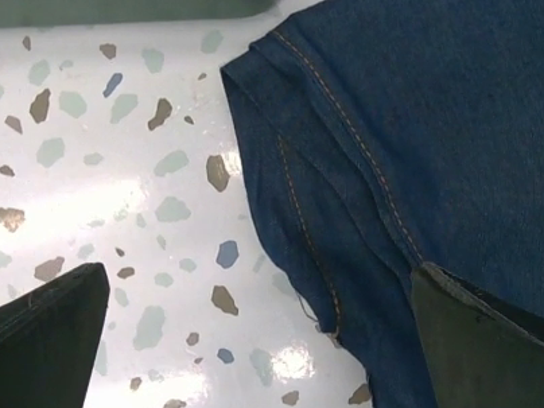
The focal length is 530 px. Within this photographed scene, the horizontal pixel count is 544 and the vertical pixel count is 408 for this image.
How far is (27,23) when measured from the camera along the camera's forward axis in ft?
0.992

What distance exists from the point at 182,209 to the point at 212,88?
7.0 centimetres

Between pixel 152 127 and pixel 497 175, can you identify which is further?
pixel 152 127

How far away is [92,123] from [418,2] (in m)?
0.188

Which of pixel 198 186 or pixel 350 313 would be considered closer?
pixel 350 313

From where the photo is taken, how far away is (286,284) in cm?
29.2

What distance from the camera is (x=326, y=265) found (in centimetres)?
24.6

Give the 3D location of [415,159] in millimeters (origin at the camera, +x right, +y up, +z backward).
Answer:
(69, 21, -258)

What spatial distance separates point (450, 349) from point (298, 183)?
14.7 cm

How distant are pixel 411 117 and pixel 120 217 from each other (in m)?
0.168

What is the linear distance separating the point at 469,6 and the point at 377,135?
74 mm

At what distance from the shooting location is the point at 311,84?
0.824 feet

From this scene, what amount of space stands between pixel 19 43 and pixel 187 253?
16.1 centimetres

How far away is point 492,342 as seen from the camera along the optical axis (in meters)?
0.098

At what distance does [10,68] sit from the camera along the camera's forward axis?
0.312 metres

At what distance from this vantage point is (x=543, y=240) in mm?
253

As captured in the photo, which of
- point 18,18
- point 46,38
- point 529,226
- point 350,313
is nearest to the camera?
point 350,313

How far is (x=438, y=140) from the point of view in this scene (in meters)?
0.261

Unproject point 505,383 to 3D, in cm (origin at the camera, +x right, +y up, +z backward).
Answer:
(4.1, -3.1, -9.2)

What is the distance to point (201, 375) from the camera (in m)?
0.296

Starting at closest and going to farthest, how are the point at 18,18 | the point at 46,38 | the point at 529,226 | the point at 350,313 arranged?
1. the point at 350,313
2. the point at 529,226
3. the point at 18,18
4. the point at 46,38

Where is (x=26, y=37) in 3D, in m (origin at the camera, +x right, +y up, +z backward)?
(-0.146, 0.099, -0.311)

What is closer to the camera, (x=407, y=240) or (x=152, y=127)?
(x=407, y=240)
